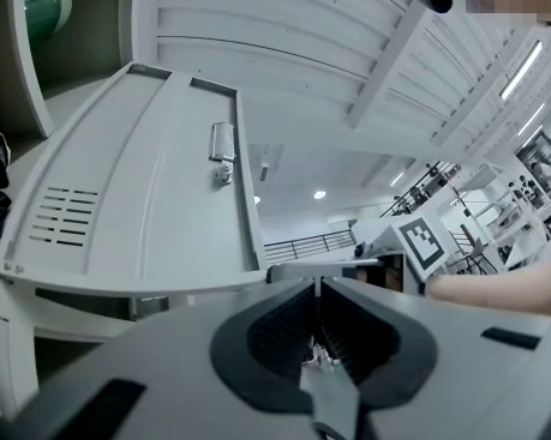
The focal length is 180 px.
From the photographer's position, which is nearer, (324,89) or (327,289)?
(327,289)

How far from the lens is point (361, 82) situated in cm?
126.1

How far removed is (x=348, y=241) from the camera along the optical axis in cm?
717.2

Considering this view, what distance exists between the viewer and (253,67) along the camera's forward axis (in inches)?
43.57

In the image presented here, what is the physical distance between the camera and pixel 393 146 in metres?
1.821

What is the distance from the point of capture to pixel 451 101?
4.711ft

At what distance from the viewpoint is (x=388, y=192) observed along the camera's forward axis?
6.645 metres

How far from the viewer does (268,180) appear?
534.2 centimetres

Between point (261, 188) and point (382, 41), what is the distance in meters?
4.884

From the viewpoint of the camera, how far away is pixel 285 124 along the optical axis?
4.750 ft

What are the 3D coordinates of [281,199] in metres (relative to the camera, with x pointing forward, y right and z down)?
(6.258, 0.196, -0.695)

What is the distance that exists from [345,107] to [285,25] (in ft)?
3.185

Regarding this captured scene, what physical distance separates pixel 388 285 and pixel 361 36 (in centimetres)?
176.6

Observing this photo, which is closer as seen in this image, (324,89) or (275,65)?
(275,65)

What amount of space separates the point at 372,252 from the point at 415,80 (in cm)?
229.6

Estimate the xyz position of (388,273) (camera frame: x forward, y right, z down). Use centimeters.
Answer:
(15.4, 10.6, 5.6)

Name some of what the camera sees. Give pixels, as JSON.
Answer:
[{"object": "vented door", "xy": [135, 184]}]

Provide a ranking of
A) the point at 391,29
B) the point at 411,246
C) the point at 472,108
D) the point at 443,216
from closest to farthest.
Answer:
the point at 411,246
the point at 391,29
the point at 472,108
the point at 443,216
